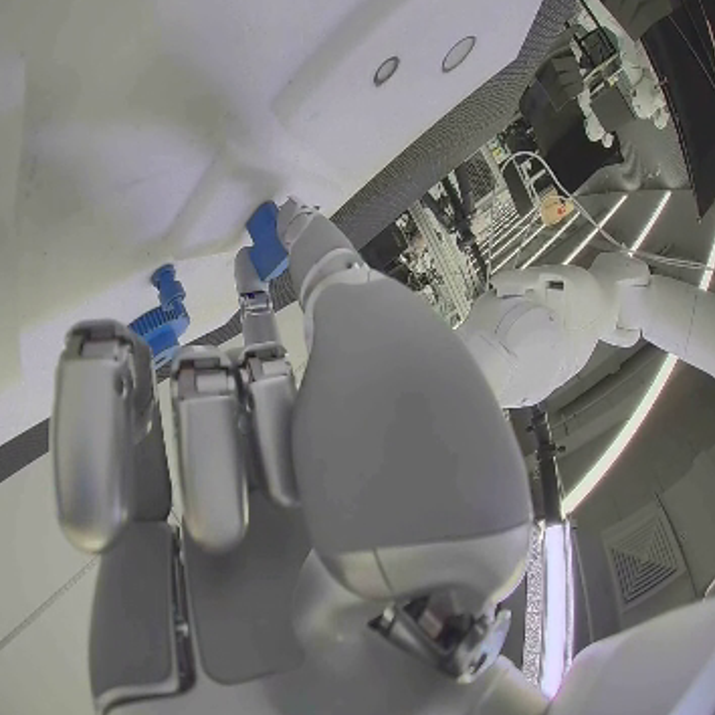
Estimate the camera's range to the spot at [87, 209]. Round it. Approximately 0.05 m
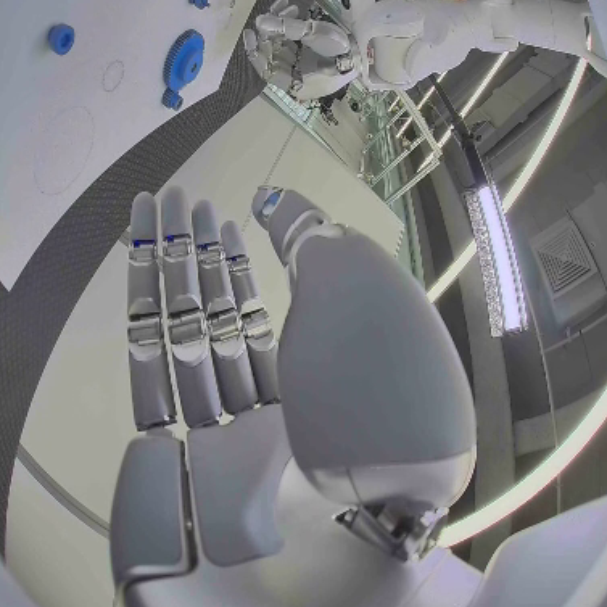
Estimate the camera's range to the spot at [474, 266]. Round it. Approximately 1.87 m
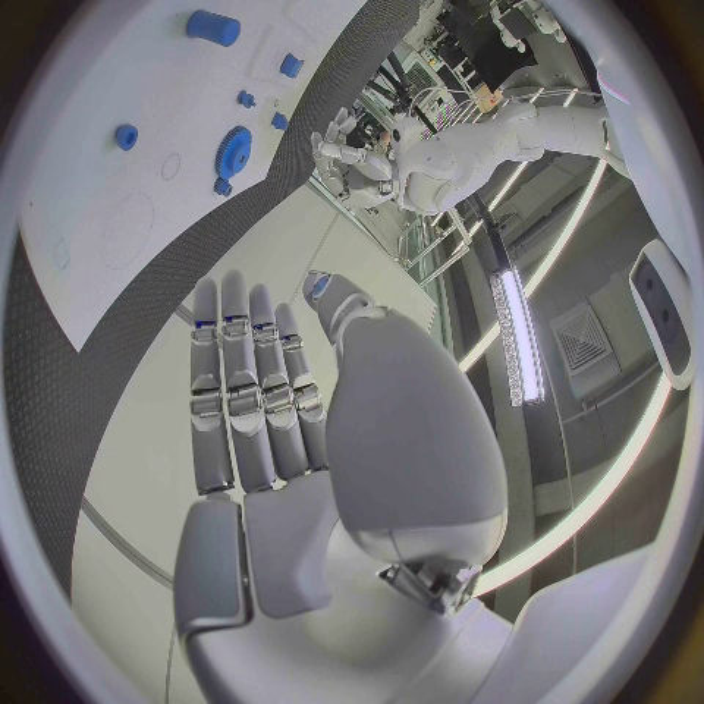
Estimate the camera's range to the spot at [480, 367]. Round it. Approximately 2.09 m
